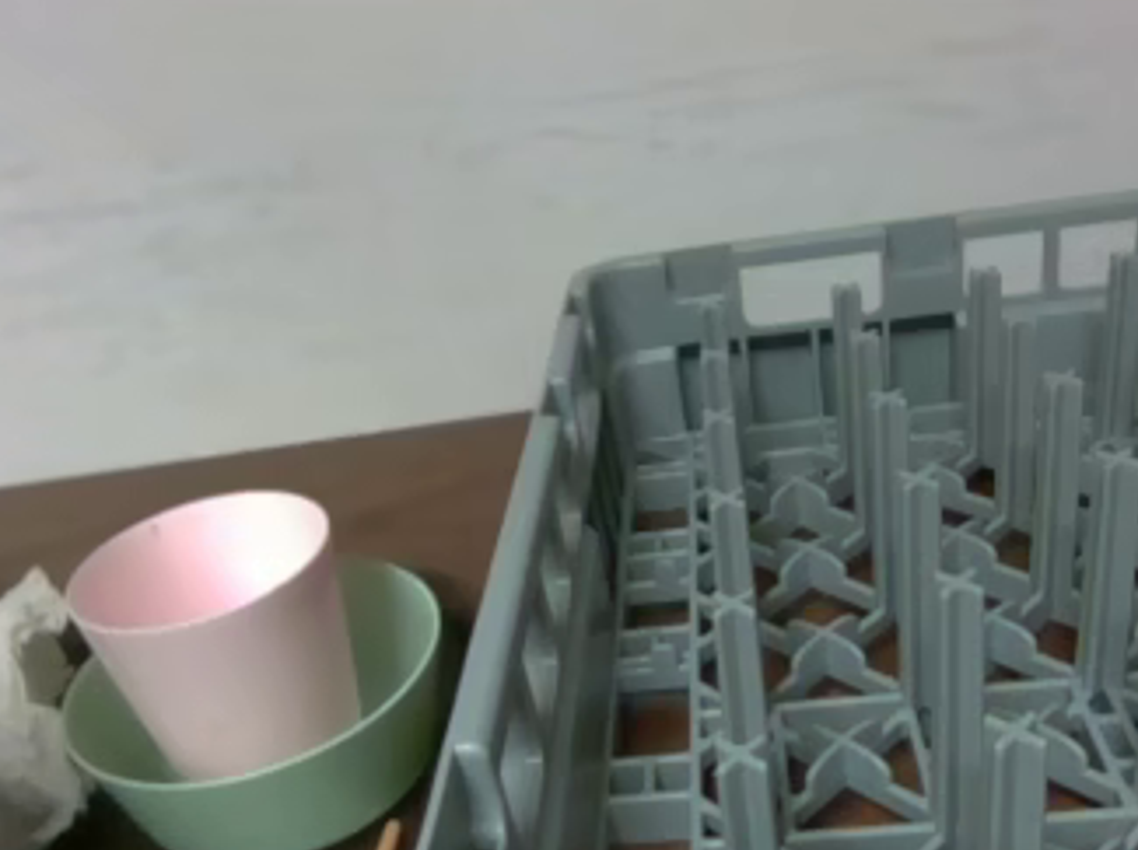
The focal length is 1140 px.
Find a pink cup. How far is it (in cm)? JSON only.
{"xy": [253, 659], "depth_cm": 30.8}
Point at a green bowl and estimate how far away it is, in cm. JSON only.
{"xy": [260, 816], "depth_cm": 31.6}
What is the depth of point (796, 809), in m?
0.33
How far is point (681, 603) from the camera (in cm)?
42.6
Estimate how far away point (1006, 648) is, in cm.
37.6
